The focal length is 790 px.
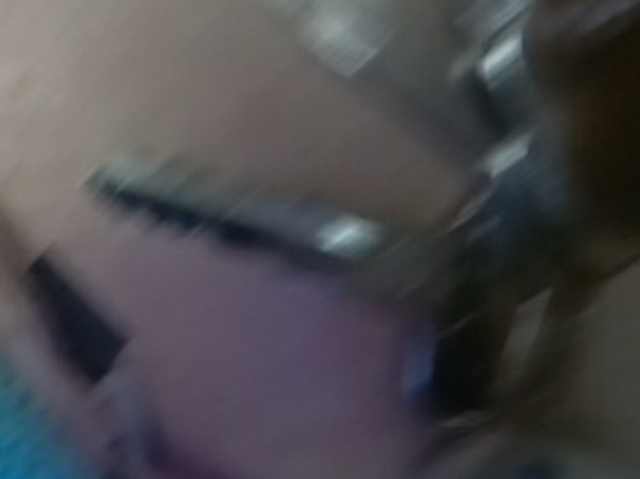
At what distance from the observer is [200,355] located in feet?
0.36

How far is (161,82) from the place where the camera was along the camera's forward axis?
10.0 centimetres

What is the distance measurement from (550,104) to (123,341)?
0.06 metres

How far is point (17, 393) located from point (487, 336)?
6.6 centimetres

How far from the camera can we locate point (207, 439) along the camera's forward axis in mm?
112

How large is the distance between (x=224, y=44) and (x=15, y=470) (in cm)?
6.5

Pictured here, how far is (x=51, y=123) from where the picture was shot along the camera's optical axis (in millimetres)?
99

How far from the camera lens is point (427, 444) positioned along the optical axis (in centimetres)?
11.8

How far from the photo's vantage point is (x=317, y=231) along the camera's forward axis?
0.355 feet

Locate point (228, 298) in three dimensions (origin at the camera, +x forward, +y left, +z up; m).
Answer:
(0.108, 0.012, -0.008)

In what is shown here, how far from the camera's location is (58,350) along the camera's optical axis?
105 mm

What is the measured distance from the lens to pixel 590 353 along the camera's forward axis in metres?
0.12

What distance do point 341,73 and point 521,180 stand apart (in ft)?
0.09

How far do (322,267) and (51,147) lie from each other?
1.54 inches

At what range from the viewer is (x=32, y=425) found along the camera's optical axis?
0.11 m

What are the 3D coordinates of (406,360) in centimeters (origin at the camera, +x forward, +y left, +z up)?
(11.4, -1.2, -1.7)

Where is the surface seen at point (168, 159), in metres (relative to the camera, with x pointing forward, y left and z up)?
(0.103, 0.019, 0.011)

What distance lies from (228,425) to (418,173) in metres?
0.04
